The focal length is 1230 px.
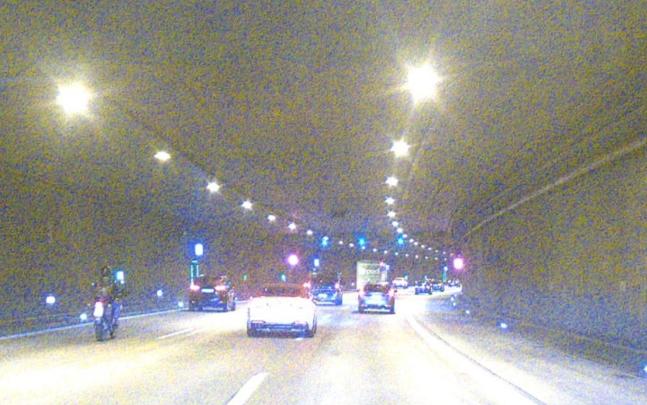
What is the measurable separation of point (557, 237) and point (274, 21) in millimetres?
16103

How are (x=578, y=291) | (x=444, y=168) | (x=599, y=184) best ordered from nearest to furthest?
1. (x=599, y=184)
2. (x=578, y=291)
3. (x=444, y=168)

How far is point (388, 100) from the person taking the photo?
2590 centimetres

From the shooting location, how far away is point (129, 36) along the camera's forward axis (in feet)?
71.0

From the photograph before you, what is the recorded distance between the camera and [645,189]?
24538mm

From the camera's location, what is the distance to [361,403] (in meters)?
15.2

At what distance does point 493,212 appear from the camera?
174 feet

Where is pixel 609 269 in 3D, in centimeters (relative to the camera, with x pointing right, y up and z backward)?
(660, -146, -2809)

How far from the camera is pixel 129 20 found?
2170 cm

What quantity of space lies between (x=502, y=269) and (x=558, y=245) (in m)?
15.6

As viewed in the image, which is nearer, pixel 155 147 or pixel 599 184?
pixel 599 184

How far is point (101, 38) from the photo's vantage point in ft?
71.3

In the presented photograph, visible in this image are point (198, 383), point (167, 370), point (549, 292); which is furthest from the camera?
point (549, 292)

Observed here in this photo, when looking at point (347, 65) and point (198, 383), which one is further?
point (347, 65)

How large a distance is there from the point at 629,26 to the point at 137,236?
123 ft

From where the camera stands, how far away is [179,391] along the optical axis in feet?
54.9

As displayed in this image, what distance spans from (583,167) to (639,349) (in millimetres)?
5724

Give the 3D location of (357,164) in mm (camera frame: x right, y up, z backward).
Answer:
(1107, 1193, -40009)

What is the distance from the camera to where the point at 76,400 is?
1505 cm

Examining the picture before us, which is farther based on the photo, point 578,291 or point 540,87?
point 578,291

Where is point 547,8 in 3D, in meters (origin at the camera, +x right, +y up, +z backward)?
(3.91, 3.21, -21.53)

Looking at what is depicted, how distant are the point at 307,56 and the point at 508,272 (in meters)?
28.5

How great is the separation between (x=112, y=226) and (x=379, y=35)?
31514 millimetres
